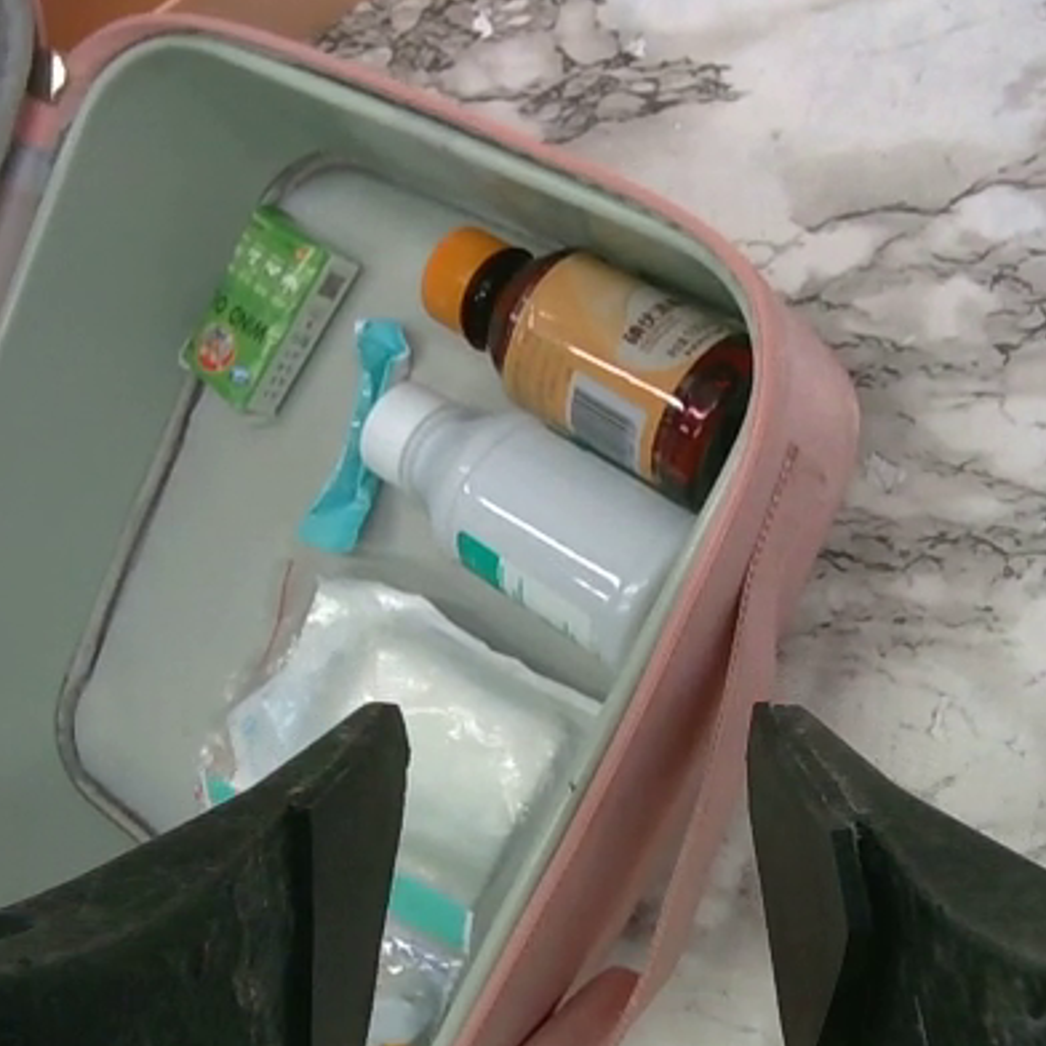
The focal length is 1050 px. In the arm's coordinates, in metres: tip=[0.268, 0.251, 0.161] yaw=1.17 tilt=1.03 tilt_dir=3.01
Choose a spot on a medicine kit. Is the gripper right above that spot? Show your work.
Medicine kit: at (236, 396)
Spot straight below the gripper: (741, 710)
Gap right in the picture ≈ -0.175 m
Gap up in the picture ≈ 0.098 m
Picture right, in the arm's axes = (cos(yaw), sin(yaw)) = (cos(1.17), sin(1.17)) = (0.390, 0.921)
Picture up, in the arm's axes = (-sin(yaw), cos(yaw)) = (-0.921, 0.390)
Move = gap right * picture right + gap up * picture up = -0.175 * (0.390, 0.921) + 0.098 * (-0.921, 0.390) = (-0.159, -0.123) m
Target = tip + move = (0.268, 0.251) + (-0.159, -0.123) = (0.109, 0.128) m
Distance to move = sqrt((-0.159)^2 + (-0.123)^2) = 0.201 m
Lined up (within 0.02 m)? 0.201 >= 0.02, so no
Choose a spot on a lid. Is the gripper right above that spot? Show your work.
Lid: at (462, 254)
Spot straight below the gripper: (741, 710)
Gap right in the picture ≈ -0.079 m
Gap up in the picture ≈ 0.120 m
Picture right, in the arm's axes = (cos(yaw), sin(yaw)) = (cos(1.17), sin(1.17)) = (0.390, 0.921)
Picture up, in the arm's axes = (-sin(yaw), cos(yaw)) = (-0.921, 0.390)
Move = gap right * picture right + gap up * picture up = -0.079 * (0.390, 0.921) + 0.120 * (-0.921, 0.390) = (-0.141, -0.026) m
Target = tip + move = (0.268, 0.251) + (-0.141, -0.026) = (0.127, 0.225) m
Distance to move = sqrt((-0.141)^2 + (-0.026)^2) = 0.143 m
Lined up (within 0.02 m)? 0.143 >= 0.02, so no
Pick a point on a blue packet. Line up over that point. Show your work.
Blue packet: at (337, 516)
Spot straight below the gripper: (741, 710)
Gap right in the picture ≈ -0.140 m
Gap up in the picture ≈ 0.058 m
Picture right, in the arm's axes = (cos(yaw), sin(yaw)) = (cos(1.17), sin(1.17)) = (0.390, 0.921)
Picture up, in the arm's axes = (-sin(yaw), cos(yaw)) = (-0.921, 0.390)
Move = gap right * picture right + gap up * picture up = -0.140 * (0.390, 0.921) + 0.058 * (-0.921, 0.390) = (-0.108, -0.106) m
Target = tip + move = (0.268, 0.251) + (-0.108, -0.106) = (0.160, 0.145) m
Distance to move = sqrt((-0.108)^2 + (-0.106)^2) = 0.151 m
Already lined up (within 0.02 m)? 0.151 >= 0.02, so no
